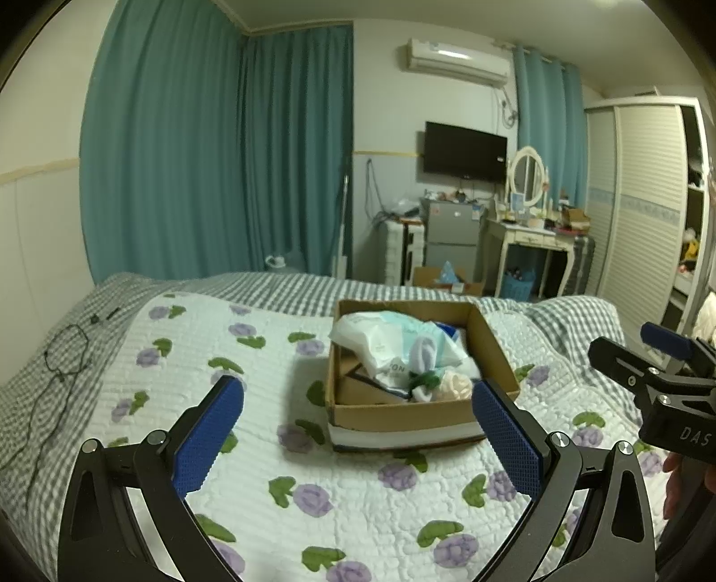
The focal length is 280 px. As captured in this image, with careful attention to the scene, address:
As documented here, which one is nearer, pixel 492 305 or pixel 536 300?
pixel 492 305

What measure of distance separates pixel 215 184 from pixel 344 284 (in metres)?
1.51

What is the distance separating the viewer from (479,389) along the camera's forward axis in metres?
0.10

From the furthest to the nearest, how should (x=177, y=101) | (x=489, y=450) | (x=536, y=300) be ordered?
(x=536, y=300), (x=177, y=101), (x=489, y=450)

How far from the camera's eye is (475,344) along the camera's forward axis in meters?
0.39

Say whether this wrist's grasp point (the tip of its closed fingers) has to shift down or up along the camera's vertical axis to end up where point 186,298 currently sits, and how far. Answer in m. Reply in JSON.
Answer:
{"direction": "up", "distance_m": 0.039}

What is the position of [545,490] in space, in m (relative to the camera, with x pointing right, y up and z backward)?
(0.049, -0.048, -0.045)

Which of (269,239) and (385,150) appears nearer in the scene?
(385,150)

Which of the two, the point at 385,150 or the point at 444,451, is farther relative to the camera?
the point at 385,150

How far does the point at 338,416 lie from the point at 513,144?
2.54m

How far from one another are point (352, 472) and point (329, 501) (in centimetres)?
4.8

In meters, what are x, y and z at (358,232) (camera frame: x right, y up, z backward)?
(0.026, 0.558, -2.208)

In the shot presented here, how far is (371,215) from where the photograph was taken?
7.038 feet

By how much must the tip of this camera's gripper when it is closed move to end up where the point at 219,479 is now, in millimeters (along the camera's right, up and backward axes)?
(-127, -132, -65)

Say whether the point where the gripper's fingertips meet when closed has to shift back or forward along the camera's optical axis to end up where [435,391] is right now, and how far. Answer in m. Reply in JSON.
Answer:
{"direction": "forward", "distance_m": 0.156}

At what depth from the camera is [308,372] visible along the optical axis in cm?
41.3

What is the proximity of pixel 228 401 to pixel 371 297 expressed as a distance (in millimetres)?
513

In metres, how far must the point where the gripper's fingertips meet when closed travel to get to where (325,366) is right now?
0.31

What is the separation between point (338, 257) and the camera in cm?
222.2

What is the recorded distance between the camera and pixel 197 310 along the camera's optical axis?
430mm

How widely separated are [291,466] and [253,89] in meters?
2.53

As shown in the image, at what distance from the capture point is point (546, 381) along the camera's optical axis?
34.3 centimetres

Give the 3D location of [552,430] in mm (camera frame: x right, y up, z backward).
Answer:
(257, -168, -261)

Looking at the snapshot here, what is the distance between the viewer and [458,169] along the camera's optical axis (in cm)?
190.5

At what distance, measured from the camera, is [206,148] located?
4.503ft

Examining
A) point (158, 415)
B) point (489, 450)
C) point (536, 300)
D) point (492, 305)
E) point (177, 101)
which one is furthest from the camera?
point (536, 300)

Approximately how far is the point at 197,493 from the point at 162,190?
1408mm
